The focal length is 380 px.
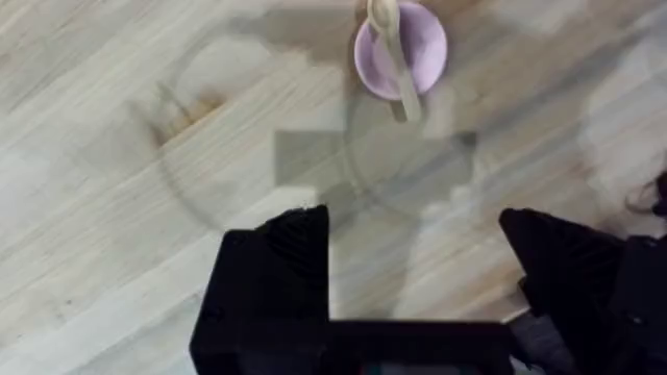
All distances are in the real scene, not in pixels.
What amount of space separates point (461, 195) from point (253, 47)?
237 millimetres

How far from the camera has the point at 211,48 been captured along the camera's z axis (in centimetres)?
31.9

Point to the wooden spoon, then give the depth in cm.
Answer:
(396, 56), 32.5 cm

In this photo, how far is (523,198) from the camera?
0.38 meters

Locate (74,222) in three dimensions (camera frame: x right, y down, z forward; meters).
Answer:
(-0.240, 0.029, 0.356)

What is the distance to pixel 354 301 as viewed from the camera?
40.1 centimetres

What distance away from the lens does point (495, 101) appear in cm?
35.0

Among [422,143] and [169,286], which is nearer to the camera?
[422,143]

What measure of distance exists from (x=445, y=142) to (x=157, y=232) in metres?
0.29

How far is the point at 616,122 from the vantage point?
1.194 feet

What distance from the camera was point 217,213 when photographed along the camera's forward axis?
14.27 inches

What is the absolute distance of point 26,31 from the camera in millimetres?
306

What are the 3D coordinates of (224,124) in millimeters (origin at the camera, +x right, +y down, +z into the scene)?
(-94, -60, 339)

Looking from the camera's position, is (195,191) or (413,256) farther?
(413,256)

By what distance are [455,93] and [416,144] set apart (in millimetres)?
57

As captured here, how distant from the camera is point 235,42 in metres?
0.32

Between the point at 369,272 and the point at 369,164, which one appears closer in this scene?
the point at 369,164

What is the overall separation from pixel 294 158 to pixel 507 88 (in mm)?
205

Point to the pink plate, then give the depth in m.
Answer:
[427,47], 0.325 m
